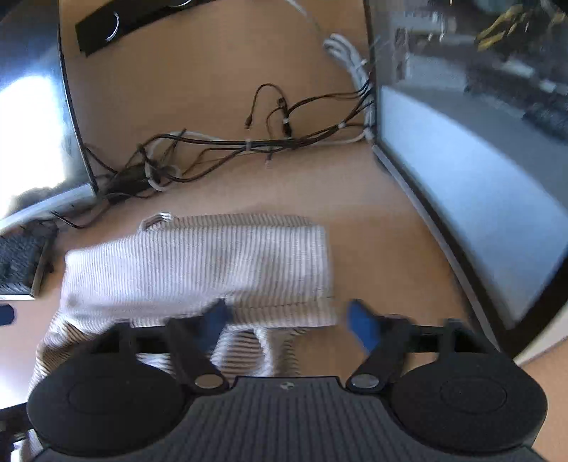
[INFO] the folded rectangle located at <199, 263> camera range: 7 inches
